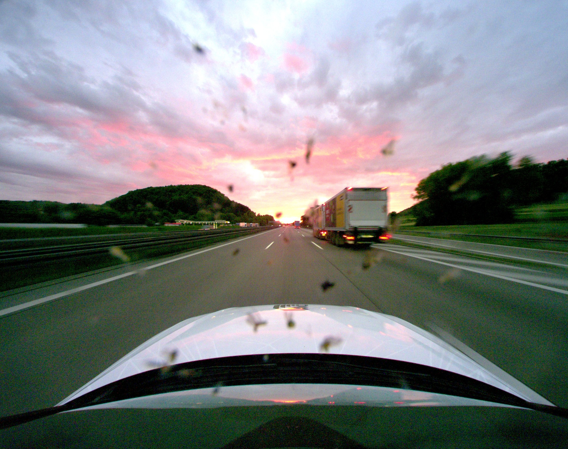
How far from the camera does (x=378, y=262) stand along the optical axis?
888cm

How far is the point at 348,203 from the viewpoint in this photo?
476 inches

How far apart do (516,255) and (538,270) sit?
4904 mm

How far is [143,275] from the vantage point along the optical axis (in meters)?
7.14

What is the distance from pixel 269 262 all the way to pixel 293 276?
111 inches

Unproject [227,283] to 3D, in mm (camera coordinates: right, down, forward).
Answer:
(-1542, 1590, 5833)

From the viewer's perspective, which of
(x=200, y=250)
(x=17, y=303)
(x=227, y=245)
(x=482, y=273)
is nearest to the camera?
(x=17, y=303)

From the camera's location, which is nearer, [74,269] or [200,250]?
[74,269]

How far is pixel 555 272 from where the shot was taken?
22.3 feet

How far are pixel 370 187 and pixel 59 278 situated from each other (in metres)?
13.1

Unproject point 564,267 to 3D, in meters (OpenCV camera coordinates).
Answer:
(9.90, 1.50, 7.37)

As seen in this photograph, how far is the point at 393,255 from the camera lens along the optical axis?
1084 cm

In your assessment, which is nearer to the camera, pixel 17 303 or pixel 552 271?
pixel 17 303

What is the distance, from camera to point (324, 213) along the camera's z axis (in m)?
20.8

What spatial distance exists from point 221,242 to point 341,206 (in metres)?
13.1

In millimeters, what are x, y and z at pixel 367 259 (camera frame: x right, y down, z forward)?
(3851, 1573, 9760)

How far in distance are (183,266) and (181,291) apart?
376 centimetres

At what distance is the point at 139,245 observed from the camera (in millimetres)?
9556

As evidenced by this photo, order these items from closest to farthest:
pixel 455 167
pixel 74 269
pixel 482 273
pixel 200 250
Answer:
pixel 482 273, pixel 74 269, pixel 200 250, pixel 455 167

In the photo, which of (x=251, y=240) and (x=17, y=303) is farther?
(x=251, y=240)

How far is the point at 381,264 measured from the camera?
27.2ft

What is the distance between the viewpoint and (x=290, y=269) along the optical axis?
7.63 m

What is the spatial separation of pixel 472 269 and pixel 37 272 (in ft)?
44.9
